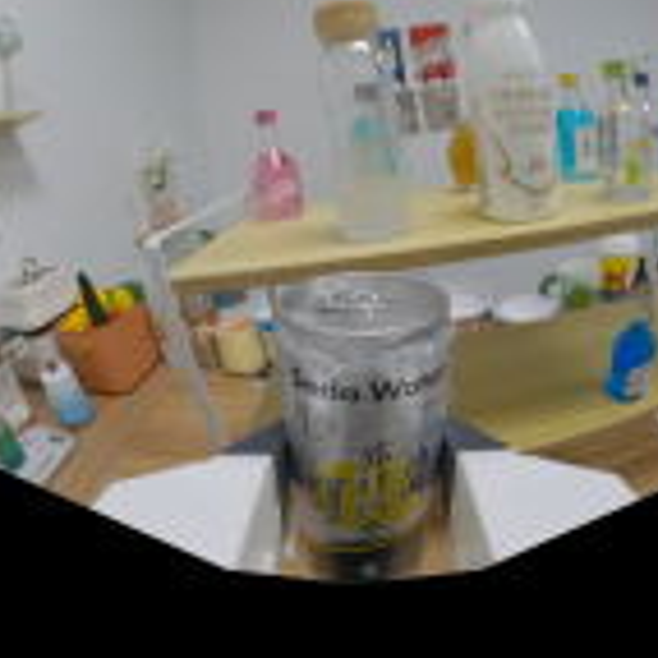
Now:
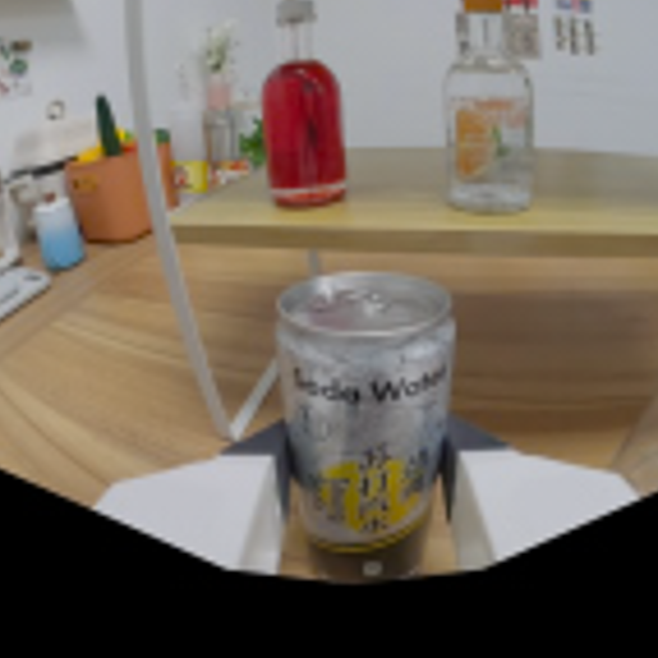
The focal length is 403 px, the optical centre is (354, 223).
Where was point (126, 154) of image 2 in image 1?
[112, 321]
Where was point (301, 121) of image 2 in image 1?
hidden
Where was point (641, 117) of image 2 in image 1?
hidden
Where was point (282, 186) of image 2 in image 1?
hidden
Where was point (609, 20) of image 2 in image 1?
hidden
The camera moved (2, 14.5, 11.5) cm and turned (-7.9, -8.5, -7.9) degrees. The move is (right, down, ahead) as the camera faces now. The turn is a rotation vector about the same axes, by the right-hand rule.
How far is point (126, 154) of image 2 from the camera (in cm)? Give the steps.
Same point in image 1: (112, 321)
Lens distortion: too large to triangulate
Depth ~ 57.8 cm
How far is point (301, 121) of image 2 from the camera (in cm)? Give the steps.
Same point in image 1: hidden, so can't triangulate
Depth ~ 17.3 cm
